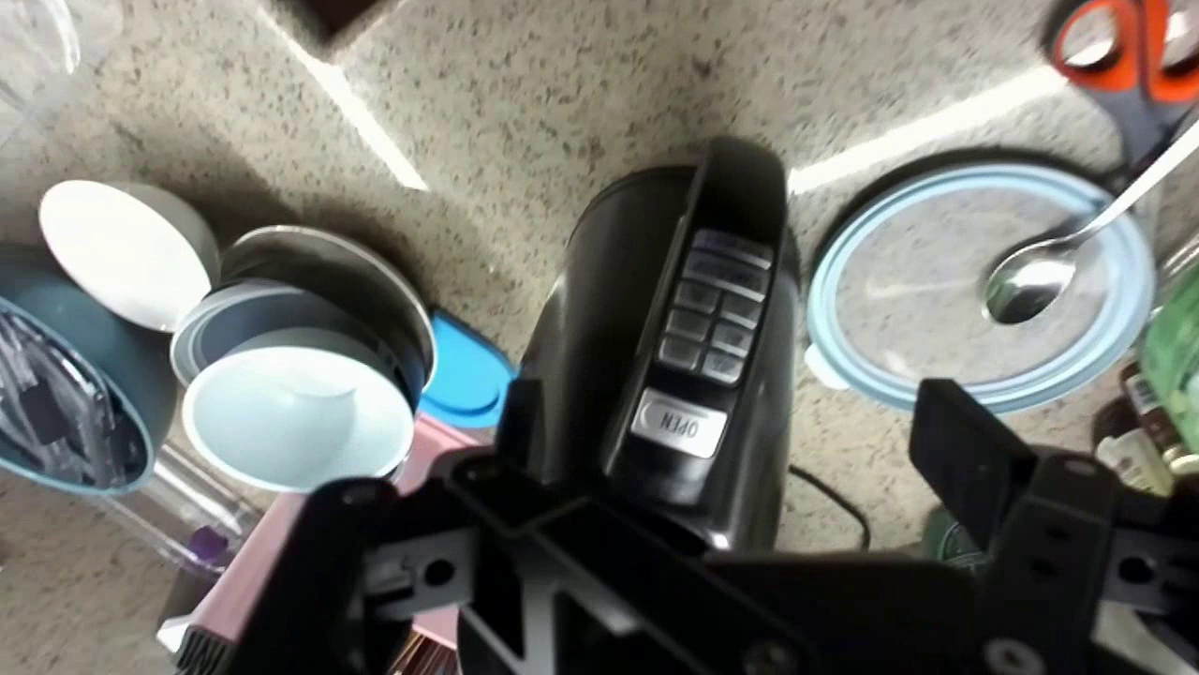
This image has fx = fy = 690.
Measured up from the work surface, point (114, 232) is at 5.2 centimeters.
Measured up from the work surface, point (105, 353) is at 9.2 centimeters.
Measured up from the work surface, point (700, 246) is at 19.0 centimeters.
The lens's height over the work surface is 39.5 centimeters.
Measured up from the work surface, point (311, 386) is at 5.5 centimeters.
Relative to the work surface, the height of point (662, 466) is 23.5 centimeters.
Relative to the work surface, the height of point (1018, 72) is 0.0 centimeters.
